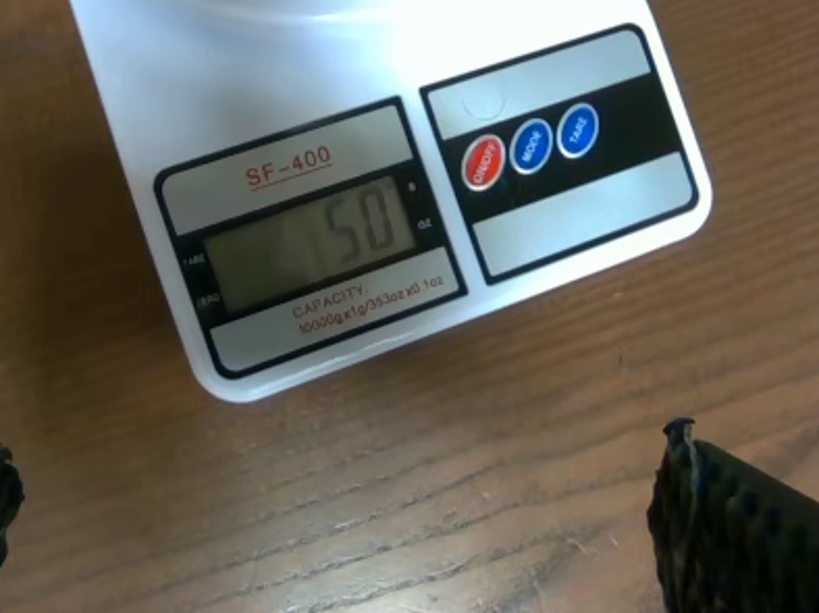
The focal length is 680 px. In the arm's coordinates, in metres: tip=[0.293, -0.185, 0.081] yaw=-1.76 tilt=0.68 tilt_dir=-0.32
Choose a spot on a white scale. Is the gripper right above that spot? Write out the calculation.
White scale: pixel (406, 138)
Where the gripper would land: (301, 434)
Error right in the picture ≈ 0.024 m
Error up in the picture ≈ 0.075 m
Picture right, in the arm's axes = (cos(yaw), sin(yaw)) = (cos(-1.76), sin(-1.76)) = (-0.188, -0.982)
Picture up, in the arm's axes = (-sin(yaw), cos(yaw)) = (0.982, -0.188)
Move = error right × picture right + error up × picture up = 0.024 × (-0.188, -0.982) + 0.075 × (0.982, -0.188) = (0.069, -0.038) m
Goal = tip + move = (0.293, -0.185) + (0.069, -0.038) = (0.362, -0.223) m
Distance to move = √(0.069² + (-0.038)²) = 0.079 m
Lined up (within 0.02 m)? 0.079 ≥ 0.02, so no
